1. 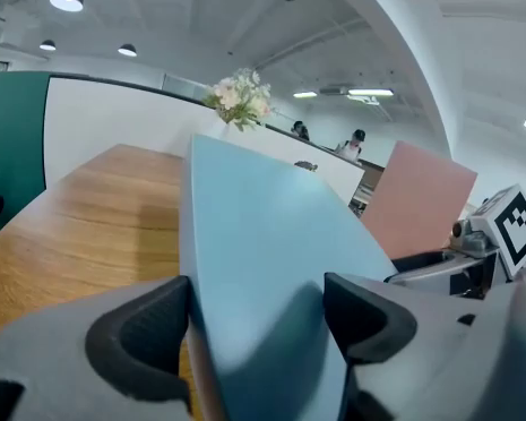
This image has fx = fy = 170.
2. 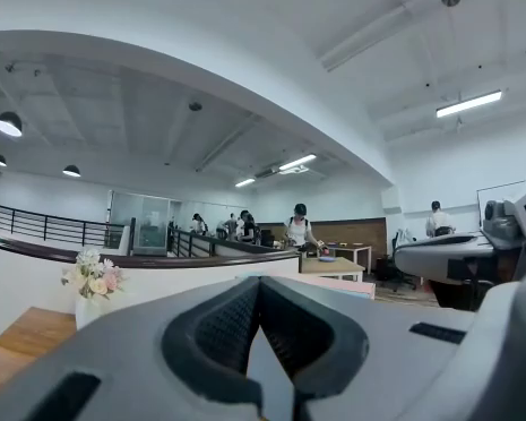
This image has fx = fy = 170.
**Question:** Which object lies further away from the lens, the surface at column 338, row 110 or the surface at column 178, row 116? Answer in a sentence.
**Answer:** It would be the surface at column 178, row 116.

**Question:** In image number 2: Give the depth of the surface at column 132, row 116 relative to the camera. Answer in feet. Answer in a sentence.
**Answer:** The camera is 9.4 ft from the surface at column 132, row 116.

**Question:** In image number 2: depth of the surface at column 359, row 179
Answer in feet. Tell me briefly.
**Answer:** Close to 13.8 ft.

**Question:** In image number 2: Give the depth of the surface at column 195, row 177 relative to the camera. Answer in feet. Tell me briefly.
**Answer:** Close to 18.6 ft.

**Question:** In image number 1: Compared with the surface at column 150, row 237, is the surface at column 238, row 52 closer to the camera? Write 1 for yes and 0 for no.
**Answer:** 0

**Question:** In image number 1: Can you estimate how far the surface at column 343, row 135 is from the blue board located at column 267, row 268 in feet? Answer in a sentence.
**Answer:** My estimate is 19.4 ft.

